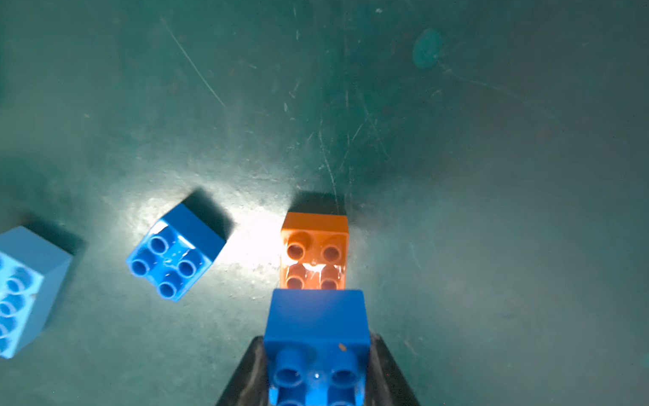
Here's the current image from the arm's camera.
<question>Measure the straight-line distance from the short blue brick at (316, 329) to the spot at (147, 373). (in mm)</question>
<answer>I get 170 mm.</answer>
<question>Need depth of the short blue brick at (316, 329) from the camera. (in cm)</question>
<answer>8.8 cm.</answer>
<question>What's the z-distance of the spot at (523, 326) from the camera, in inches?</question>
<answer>It's 6.8 in away.</answer>
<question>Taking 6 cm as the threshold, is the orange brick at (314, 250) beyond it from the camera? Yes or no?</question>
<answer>yes</answer>
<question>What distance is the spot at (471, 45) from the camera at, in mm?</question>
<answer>The camera is 127 mm from the spot at (471, 45).</answer>
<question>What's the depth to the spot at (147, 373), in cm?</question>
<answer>About 18.9 cm.</answer>
